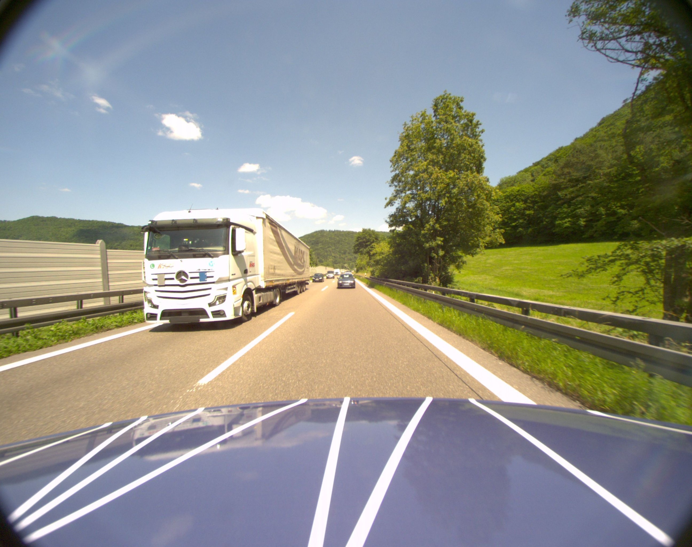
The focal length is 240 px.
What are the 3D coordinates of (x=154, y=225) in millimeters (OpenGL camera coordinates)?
(-5546, 1460, -6979)

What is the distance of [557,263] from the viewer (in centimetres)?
4638

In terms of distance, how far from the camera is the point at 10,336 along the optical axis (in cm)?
539

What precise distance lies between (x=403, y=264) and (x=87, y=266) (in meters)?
18.9

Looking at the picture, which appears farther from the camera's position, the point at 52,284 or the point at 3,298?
the point at 52,284

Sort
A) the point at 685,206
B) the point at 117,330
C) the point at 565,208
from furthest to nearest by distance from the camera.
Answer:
the point at 565,208
the point at 117,330
the point at 685,206

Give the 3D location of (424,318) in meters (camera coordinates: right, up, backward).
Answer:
(2.62, -1.42, -8.23)

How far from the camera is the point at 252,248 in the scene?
8.61 m

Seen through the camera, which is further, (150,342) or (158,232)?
(158,232)

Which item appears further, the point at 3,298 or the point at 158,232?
the point at 3,298

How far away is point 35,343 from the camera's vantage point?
5626mm

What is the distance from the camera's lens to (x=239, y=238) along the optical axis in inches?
282

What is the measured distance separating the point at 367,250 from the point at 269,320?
236ft

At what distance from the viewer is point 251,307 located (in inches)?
338

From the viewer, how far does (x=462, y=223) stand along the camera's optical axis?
20.6 m

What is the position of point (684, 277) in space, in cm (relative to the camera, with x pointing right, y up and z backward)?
(803, -3, -578)

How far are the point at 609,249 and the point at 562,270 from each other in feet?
79.7

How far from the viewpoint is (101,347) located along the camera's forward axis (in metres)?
5.95

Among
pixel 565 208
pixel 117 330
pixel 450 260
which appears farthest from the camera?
pixel 565 208

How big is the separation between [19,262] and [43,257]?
609 mm

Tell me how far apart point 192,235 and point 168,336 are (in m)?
3.42

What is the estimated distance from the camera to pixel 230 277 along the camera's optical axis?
6.92m

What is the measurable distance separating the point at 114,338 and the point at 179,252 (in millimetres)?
2942
